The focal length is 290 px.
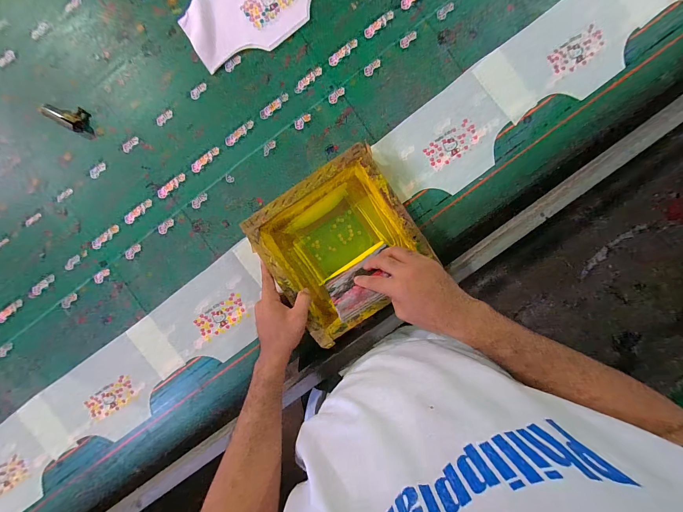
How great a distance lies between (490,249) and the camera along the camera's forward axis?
52.4 centimetres

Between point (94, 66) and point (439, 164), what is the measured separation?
0.65m

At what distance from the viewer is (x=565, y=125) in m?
0.49

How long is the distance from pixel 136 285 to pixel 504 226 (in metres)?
0.68

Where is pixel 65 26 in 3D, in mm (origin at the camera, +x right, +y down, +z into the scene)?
(-505, -420, 533)

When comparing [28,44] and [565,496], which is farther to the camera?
[28,44]

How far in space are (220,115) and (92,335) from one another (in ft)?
1.53

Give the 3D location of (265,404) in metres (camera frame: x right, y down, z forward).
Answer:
(-0.106, 0.207, 0.406)

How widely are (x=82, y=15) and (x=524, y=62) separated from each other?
0.79 meters

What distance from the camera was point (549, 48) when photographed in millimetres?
499

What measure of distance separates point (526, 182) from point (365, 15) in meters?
0.40

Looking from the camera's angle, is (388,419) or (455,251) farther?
(455,251)

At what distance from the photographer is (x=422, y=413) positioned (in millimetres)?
276

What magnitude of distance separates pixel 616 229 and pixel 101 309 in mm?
1223

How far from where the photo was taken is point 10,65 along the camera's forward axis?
20.90 inches

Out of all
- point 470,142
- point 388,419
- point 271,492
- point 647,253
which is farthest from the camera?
point 647,253

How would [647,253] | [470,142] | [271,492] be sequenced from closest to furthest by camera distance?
[271,492] < [470,142] < [647,253]

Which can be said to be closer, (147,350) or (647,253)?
(147,350)

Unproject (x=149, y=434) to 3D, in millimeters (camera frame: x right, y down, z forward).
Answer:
(-361, 336, 547)

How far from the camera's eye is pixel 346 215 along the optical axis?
0.52m

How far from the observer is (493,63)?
1.650ft

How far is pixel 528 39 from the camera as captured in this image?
49.8 centimetres

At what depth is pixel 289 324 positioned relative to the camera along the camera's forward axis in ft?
1.47
